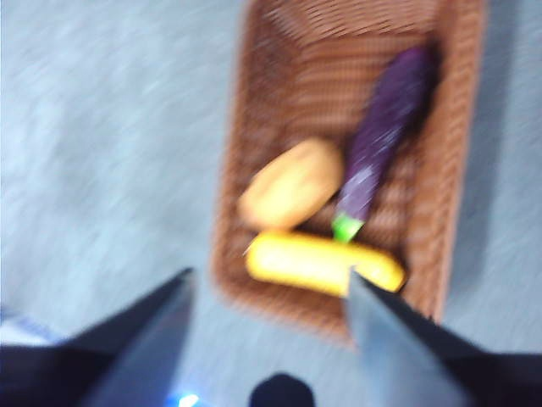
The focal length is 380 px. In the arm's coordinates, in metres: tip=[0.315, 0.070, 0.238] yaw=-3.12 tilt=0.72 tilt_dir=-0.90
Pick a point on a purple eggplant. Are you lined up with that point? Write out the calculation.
Purple eggplant: at (386, 136)
Going straight down, the gripper lands at: (389, 274)
Error right in the image ≈ 0.005 m
Error up in the image ≈ 0.108 m
Image right, in the arm's axes = (cos(yaw), sin(yaw)) = (cos(-3.12), sin(-3.12)) = (-1.000, -0.022)
Image up, in the arm's axes = (-sin(yaw), cos(yaw)) = (0.022, -1.000)
Move = error right * image right + error up * image up = 0.005 * (-1.000, -0.022) + 0.108 * (0.022, -1.000) = (-0.003, -0.108) m
Goal = tip + move = (0.315, 0.070) + (-0.003, -0.108) = (0.312, -0.038) m
Length of the move = sqrt((-0.003)^2 + (-0.108)^2) = 0.108 m
Lined up (within 0.02 m)? 0.108 >= 0.02, so no
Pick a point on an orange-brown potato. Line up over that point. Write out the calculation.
Orange-brown potato: at (292, 183)
Going straight down, the gripper lands at: (389, 274)
Error right in the image ≈ -0.065 m
Error up in the image ≈ 0.071 m
Image right, in the arm's axes = (cos(yaw), sin(yaw)) = (cos(-3.12), sin(-3.12)) = (-1.000, -0.022)
Image up, in the arm's axes = (-sin(yaw), cos(yaw)) = (0.022, -1.000)
Move = error right * image right + error up * image up = -0.065 * (-1.000, -0.022) + 0.071 * (0.022, -1.000) = (0.067, -0.070) m
Goal = tip + move = (0.315, 0.070) + (0.067, -0.070) = (0.382, 0.000) m
Length of the move = sqrt(0.067^2 + (-0.070)^2) = 0.097 m
Lined up to begin with (within 0.02 m)? 0.097 >= 0.02, so no
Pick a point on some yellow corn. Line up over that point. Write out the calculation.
Yellow corn: at (322, 263)
Going straight down, the gripper lands at: (389, 274)
Error right in the image ≈ -0.051 m
Error up in the image ≈ 0.008 m
Image right, in the arm's axes = (cos(yaw), sin(yaw)) = (cos(-3.12), sin(-3.12)) = (-1.000, -0.022)
Image up, in the arm's axes = (-sin(yaw), cos(yaw)) = (0.022, -1.000)
Move = error right * image right + error up * image up = -0.051 * (-1.000, -0.022) + 0.008 * (0.022, -1.000) = (0.051, -0.007) m
Goal = tip + move = (0.315, 0.070) + (0.051, -0.007) = (0.366, 0.063) m
Length of the move = sqrt(0.051^2 + (-0.007)^2) = 0.051 m
Lined up to begin with (within 0.02 m)? 0.051 >= 0.02, so no
